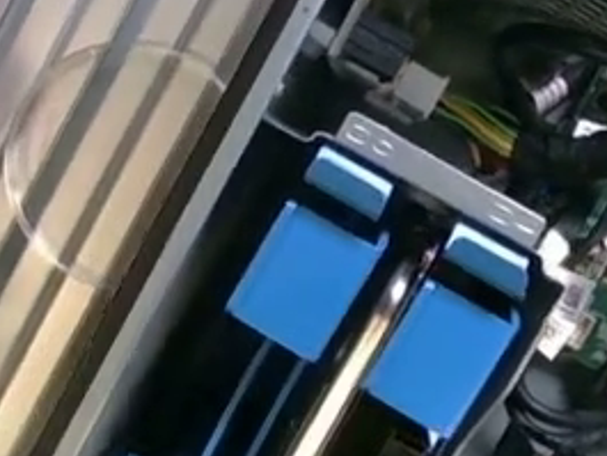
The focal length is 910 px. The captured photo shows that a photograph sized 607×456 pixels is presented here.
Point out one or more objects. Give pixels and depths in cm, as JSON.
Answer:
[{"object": "ribbed cover", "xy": [120, 1], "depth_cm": 34.0}, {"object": "disk", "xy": [337, 425], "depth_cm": 18.7}]

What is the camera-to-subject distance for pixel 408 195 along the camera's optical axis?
0.18 metres

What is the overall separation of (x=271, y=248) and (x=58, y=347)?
195mm

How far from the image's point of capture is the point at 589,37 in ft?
0.75

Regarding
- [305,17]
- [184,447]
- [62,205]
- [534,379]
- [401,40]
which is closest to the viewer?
[305,17]

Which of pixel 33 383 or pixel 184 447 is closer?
pixel 184 447

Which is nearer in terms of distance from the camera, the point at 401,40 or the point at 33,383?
the point at 401,40

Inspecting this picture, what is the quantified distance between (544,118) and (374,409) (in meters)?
0.16

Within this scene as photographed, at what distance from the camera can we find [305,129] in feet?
0.68

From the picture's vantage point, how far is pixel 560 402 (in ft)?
1.06

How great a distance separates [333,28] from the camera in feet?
0.62

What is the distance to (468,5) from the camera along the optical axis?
11.07 inches

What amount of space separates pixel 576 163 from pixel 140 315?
129 mm

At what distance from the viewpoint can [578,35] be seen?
0.751ft

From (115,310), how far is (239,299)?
2.4 cm

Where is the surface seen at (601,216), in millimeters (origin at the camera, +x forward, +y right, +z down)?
(257, 86, -3)

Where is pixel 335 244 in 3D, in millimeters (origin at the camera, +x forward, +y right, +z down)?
(178, 6, 3)

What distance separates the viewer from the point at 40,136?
34.6 cm
